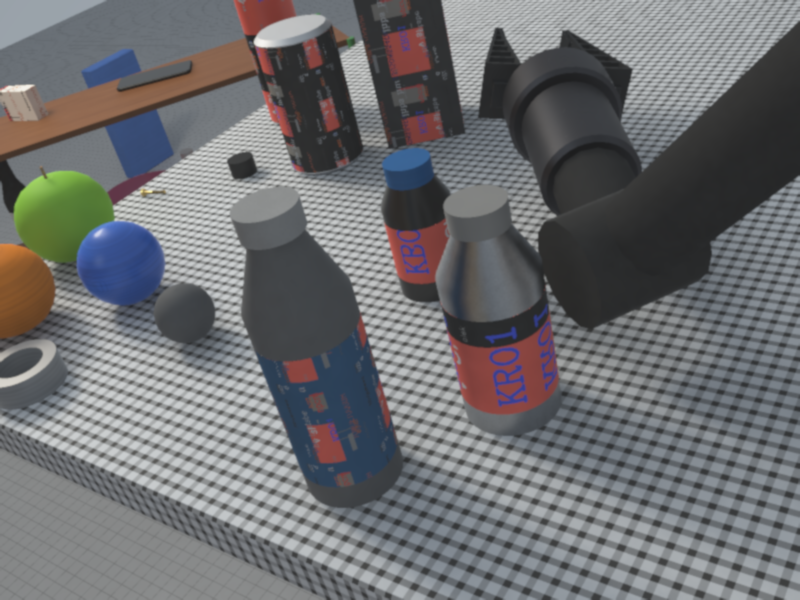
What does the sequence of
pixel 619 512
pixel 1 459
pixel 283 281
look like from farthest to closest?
pixel 1 459, pixel 619 512, pixel 283 281

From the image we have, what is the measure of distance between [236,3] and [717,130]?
1.893 feet

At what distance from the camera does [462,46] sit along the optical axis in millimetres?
953

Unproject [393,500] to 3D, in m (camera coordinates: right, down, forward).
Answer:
(-0.003, 0.099, 0.424)

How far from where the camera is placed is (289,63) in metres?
0.694

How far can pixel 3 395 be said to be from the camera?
0.552m

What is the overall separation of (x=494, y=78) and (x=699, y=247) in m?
0.238

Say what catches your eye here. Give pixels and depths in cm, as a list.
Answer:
- ball (121,263): 59.9 cm

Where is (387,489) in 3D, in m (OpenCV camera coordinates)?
(-0.006, 0.094, 0.429)

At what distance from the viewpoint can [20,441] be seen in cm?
54.2

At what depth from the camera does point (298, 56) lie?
691 mm

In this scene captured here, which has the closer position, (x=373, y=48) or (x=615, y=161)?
(x=615, y=161)

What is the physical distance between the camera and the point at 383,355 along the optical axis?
522 mm

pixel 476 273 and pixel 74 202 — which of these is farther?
pixel 74 202

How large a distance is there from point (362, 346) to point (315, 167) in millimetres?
384

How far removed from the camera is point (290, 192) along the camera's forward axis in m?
0.364

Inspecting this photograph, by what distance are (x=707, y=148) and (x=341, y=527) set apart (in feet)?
0.786

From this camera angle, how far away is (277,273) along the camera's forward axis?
1.182 ft
